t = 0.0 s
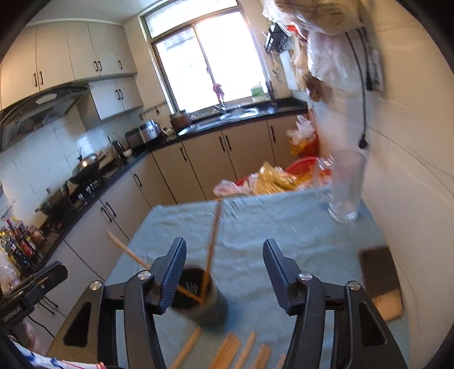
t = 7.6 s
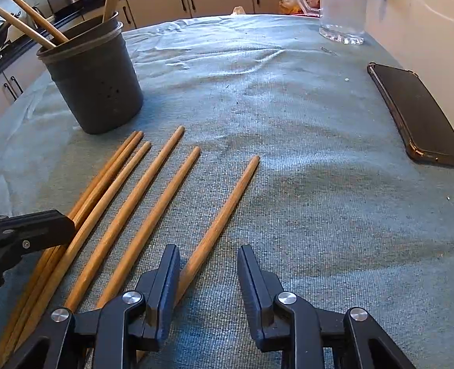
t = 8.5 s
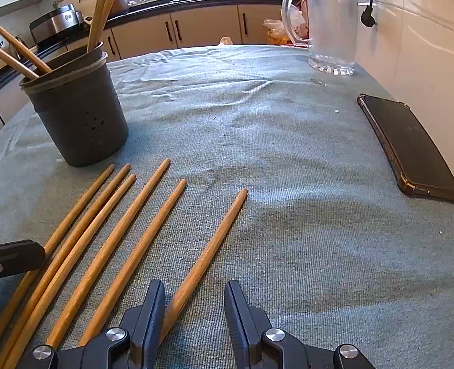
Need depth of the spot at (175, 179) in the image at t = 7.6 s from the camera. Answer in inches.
6.2
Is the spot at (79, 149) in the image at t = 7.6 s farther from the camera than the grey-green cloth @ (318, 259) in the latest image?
yes
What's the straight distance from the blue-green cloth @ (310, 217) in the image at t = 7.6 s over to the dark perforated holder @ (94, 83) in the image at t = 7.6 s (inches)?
7.6
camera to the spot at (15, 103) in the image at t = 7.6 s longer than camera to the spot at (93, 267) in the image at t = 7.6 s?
yes
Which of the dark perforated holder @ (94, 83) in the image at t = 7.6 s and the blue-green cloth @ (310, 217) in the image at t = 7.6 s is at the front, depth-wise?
blue-green cloth
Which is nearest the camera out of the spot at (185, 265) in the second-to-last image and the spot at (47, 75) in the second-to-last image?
spot at (185, 265) in the second-to-last image
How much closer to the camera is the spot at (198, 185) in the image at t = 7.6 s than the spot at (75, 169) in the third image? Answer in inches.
1.8
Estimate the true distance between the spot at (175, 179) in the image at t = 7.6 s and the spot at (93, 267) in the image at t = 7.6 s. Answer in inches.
3.1
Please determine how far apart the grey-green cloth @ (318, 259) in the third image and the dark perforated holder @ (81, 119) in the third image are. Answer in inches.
8.0
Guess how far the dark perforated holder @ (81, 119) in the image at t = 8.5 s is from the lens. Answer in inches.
6.9
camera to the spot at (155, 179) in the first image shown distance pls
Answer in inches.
61.8
